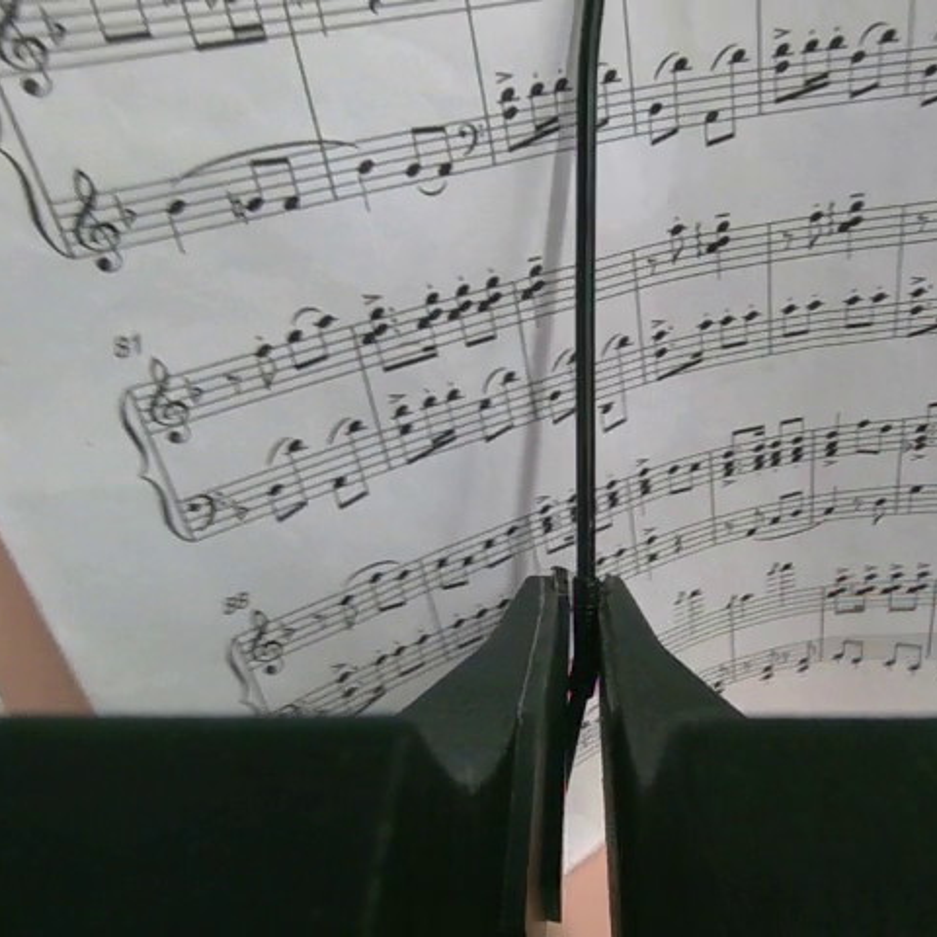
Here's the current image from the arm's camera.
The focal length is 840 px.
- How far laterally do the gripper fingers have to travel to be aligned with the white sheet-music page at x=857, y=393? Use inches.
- 2.2 inches right.
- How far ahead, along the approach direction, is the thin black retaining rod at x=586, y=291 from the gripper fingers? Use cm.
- 3.0 centimeters.
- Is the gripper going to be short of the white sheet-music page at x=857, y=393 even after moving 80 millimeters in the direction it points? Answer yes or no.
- No.
